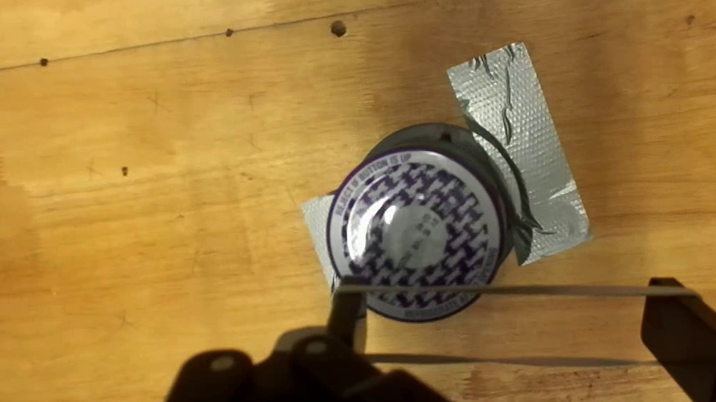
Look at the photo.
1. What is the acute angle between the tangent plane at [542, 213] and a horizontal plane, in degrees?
2 degrees
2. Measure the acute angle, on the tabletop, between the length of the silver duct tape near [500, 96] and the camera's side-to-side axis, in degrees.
68 degrees
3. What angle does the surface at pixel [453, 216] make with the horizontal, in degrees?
7 degrees
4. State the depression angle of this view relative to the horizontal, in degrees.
78 degrees
